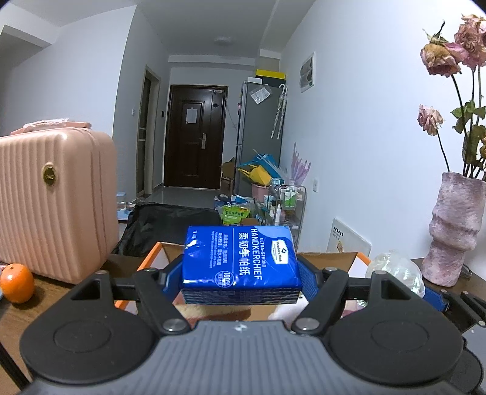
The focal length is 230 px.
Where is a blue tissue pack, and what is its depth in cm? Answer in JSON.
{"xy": [241, 264], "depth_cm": 13.1}
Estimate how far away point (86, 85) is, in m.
1.939
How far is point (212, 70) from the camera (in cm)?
401.5
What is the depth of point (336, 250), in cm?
126.4
